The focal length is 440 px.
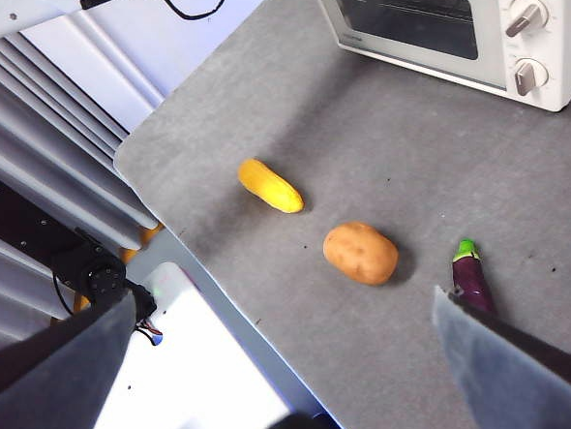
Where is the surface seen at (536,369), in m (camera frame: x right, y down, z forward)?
(0.050, 0.031, 0.086)

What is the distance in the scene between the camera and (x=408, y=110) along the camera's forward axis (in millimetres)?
611

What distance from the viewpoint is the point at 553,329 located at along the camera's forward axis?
1.321ft

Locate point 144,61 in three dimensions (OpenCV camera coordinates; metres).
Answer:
(-0.470, -0.512, 1.472)

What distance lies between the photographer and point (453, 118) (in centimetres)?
57.1

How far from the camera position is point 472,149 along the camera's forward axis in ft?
1.756

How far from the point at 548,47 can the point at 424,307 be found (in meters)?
0.285

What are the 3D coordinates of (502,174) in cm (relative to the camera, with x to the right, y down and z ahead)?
(24.9, -4.6, 50.0)

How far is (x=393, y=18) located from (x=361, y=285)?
34.7 centimetres

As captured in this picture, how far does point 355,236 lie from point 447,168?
0.156m

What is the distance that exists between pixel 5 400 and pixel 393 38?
2.045 feet

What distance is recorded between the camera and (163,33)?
4.789 ft

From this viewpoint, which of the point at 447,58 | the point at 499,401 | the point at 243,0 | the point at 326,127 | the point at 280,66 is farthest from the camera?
the point at 243,0

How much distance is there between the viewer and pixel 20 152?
4.747ft

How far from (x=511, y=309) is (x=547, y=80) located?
241 millimetres

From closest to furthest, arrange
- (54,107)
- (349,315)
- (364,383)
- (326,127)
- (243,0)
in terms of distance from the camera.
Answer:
(364,383) < (349,315) < (326,127) < (54,107) < (243,0)

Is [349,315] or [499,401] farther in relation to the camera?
[349,315]

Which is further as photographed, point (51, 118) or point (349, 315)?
point (51, 118)

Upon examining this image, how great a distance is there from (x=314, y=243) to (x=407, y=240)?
121 millimetres

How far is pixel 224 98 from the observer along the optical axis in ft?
2.704

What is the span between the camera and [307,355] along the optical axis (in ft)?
1.627

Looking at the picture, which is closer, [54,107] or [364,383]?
[364,383]

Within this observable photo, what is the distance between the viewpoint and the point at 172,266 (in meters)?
0.665
